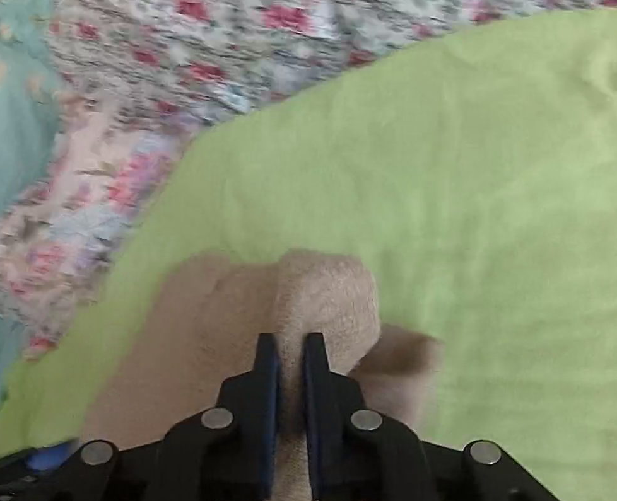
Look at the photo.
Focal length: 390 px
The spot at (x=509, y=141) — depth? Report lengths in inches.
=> Approx. 9.1 in.
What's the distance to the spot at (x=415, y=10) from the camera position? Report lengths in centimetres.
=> Approx. 31.2 cm.
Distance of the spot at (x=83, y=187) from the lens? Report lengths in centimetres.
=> Approx. 50.2 cm.
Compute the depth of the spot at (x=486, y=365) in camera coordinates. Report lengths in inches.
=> Approx. 6.9 in.
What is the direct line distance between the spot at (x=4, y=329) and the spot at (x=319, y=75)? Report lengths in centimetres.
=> Approx. 63.2 cm.
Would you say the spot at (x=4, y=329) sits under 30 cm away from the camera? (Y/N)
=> N.
